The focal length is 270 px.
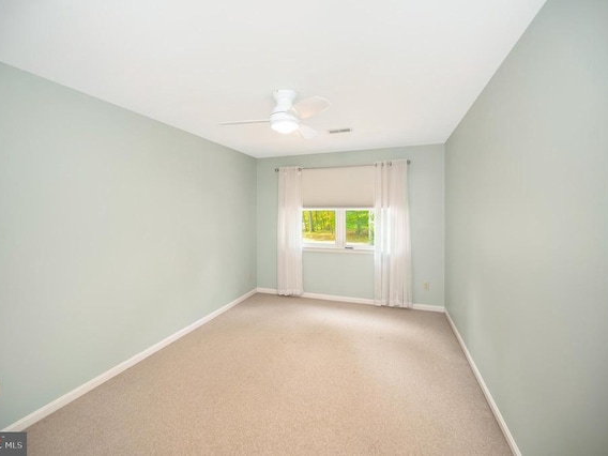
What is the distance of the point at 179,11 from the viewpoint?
4.33 feet

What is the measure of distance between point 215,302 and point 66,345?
6.23ft

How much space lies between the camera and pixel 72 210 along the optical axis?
6.93ft

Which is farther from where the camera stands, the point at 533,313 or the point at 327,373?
the point at 327,373

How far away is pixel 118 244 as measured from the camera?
2496mm

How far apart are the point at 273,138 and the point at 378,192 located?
5.84 ft

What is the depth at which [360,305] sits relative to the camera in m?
4.39

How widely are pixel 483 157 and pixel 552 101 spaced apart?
3.38 ft

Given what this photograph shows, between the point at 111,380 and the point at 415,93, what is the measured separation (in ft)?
11.9

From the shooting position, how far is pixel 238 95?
2265mm

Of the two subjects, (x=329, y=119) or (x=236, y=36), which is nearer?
(x=236, y=36)

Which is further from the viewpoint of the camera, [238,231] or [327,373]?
[238,231]

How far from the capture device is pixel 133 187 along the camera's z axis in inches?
104

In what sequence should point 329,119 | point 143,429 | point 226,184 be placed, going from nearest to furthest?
point 143,429 → point 329,119 → point 226,184

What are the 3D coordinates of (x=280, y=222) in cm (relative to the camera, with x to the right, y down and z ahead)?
(-41, -10, 471)

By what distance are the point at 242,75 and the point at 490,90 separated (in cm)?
182

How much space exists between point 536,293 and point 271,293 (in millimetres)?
3981

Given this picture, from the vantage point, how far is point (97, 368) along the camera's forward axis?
2327 millimetres

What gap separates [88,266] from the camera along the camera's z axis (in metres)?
2.24

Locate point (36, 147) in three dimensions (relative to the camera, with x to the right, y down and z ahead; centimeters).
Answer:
(-192, -58, 190)

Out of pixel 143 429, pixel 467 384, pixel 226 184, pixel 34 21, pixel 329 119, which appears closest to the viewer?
pixel 34 21

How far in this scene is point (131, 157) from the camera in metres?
2.60

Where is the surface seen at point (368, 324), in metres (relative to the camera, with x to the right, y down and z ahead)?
(0.85, 1.28, 3.64)
